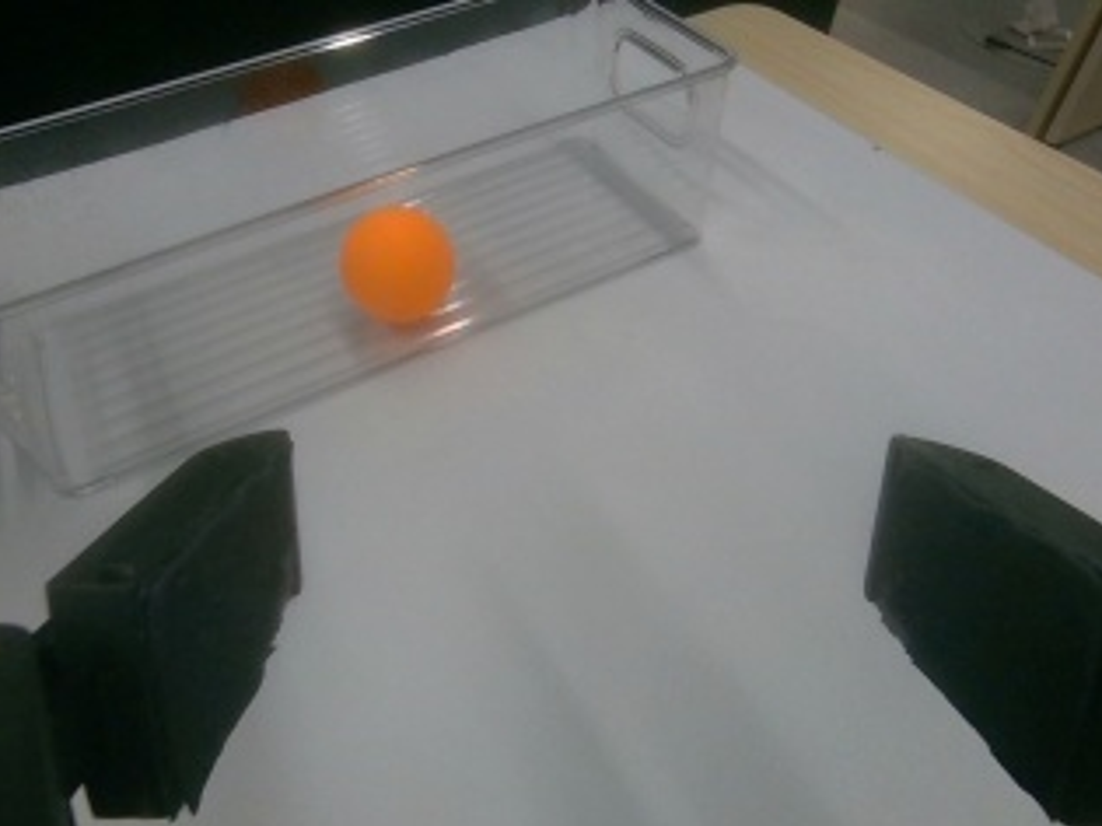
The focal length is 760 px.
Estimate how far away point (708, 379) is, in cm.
25.9
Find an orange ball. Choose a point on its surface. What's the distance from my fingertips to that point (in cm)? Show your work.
Where the fingertips would meet: pixel (572, 478), depth ≈ 11.2 cm
Orange ball: pixel (397, 264), depth ≈ 24.2 cm
Ahead = object depth − fingertip depth = 24.2 − 11.2 = 13.0 cm
Right of the fingertips ≈ -4.5 cm
Down from the fingertips ≈ -5.9 cm
Total distance = √(ahead² + right² + down²) = √(13.0² + (-4.5)² + (-5.9)²) = 15.0 cm
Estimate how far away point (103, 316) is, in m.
0.205
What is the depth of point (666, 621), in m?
0.205
